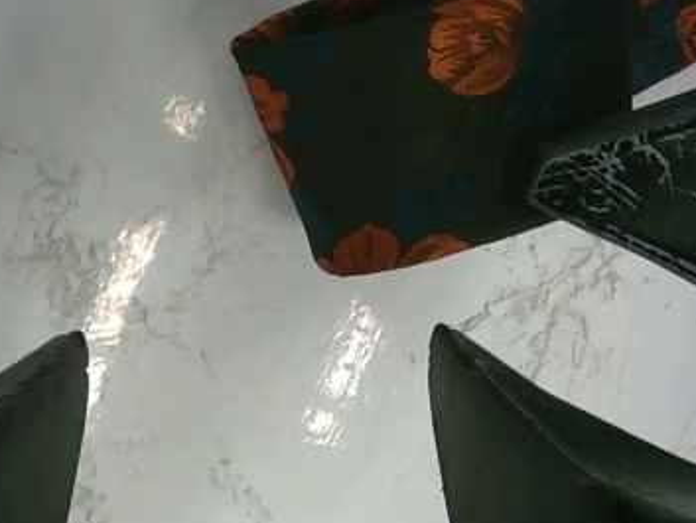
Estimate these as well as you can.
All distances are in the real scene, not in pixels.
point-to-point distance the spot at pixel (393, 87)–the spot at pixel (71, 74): 7.6 centimeters
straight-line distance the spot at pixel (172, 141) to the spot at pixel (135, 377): 6.7 centimeters
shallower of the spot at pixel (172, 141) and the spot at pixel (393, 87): the spot at pixel (393, 87)
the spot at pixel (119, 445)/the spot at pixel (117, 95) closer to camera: the spot at pixel (117, 95)
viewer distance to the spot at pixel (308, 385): 24.0 centimeters
